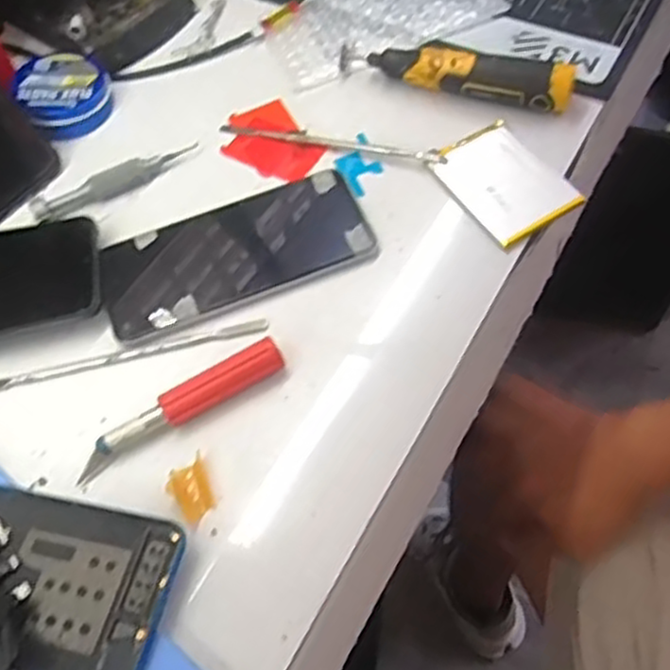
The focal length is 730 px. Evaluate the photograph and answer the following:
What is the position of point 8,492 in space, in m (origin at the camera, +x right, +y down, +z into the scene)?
(-0.159, 0.077, 0.387)

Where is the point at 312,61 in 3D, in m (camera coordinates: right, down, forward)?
(-0.015, -0.202, 0.534)

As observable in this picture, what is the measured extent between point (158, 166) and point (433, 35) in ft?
0.730

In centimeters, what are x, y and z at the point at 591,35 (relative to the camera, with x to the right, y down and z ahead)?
(18.9, -22.1, 51.1)

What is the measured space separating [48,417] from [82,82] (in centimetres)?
24.6

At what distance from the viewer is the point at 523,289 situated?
1.723ft

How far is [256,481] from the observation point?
0.383 m

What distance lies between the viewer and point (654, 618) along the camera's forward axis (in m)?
0.494

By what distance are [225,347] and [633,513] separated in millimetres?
304

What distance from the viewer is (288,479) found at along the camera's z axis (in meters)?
0.384

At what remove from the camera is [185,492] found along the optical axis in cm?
38.0

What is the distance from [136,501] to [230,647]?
0.286ft

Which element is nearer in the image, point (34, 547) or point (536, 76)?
point (34, 547)

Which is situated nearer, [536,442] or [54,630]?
[54,630]

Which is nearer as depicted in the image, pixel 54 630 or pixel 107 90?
pixel 54 630

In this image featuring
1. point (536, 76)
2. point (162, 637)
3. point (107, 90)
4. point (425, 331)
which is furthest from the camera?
point (107, 90)

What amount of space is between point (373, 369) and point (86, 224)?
20.0 cm

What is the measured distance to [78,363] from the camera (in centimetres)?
42.9

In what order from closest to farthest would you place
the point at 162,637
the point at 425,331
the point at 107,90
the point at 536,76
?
the point at 162,637 → the point at 425,331 → the point at 536,76 → the point at 107,90

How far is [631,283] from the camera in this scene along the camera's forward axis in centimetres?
117.6

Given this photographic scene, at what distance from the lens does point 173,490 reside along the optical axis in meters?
0.376

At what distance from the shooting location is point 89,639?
344 mm

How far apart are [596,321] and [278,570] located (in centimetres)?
96.6
